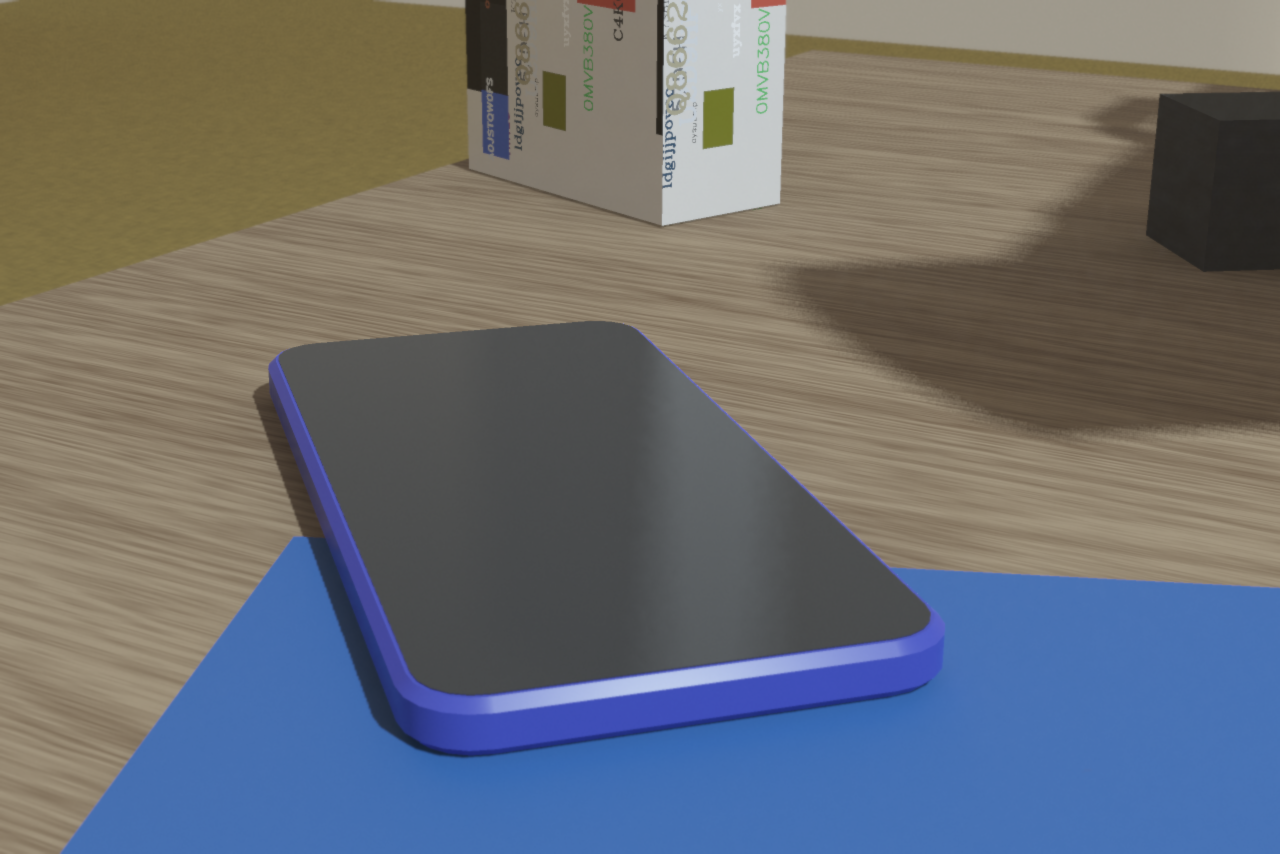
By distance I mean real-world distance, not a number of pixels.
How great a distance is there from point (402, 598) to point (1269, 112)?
0.288m

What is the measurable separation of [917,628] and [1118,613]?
0.133 feet

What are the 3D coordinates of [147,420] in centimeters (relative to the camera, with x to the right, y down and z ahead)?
(-9.2, -0.1, 35.4)

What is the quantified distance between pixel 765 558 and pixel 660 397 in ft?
0.239

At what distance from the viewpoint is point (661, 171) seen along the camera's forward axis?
1.616 ft

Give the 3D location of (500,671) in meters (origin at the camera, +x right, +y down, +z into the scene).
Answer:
(-0.018, 0.031, 0.239)

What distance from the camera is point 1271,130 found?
44.9 centimetres

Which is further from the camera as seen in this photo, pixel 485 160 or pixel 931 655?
pixel 485 160

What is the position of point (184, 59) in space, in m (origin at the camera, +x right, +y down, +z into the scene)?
(-1.117, -0.901, 4.654)

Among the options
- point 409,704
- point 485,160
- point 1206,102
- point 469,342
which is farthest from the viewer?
point 485,160

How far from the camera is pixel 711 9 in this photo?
0.488m

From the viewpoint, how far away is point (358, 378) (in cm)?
34.9

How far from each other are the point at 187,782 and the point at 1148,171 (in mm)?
415

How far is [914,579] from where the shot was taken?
0.939 ft

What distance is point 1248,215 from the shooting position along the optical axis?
17.95 inches

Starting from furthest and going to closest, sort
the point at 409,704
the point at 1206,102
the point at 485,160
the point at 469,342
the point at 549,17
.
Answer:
the point at 485,160, the point at 549,17, the point at 1206,102, the point at 469,342, the point at 409,704

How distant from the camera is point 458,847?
21.6 centimetres

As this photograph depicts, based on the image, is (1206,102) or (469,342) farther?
(1206,102)

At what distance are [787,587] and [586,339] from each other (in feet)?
0.395

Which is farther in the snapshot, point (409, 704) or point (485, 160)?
point (485, 160)

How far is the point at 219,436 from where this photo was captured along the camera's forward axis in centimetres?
34.6

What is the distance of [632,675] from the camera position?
0.239 metres
